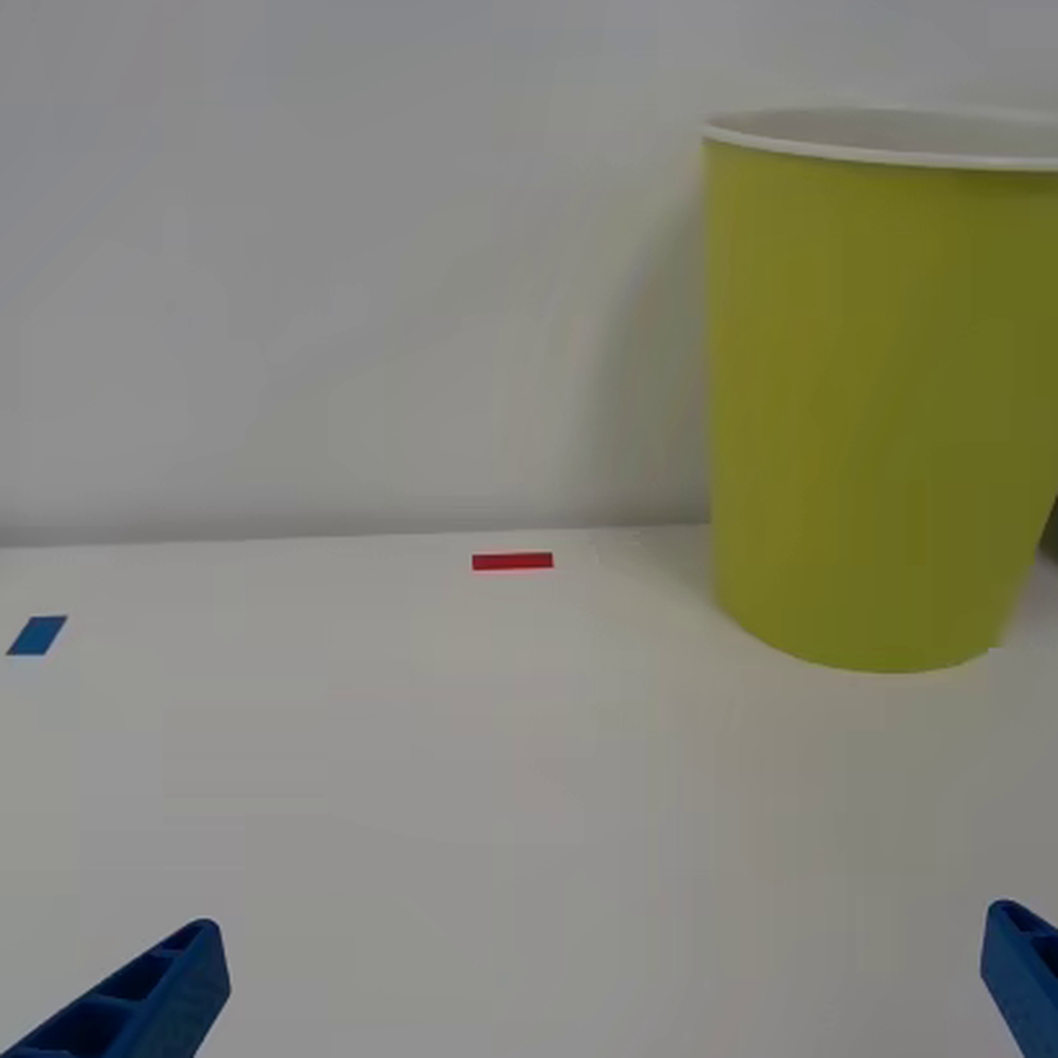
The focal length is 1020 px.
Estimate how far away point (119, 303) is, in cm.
53.6
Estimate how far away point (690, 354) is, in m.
0.576
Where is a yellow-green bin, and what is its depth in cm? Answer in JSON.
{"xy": [901, 365], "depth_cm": 39.8}
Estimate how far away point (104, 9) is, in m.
0.468
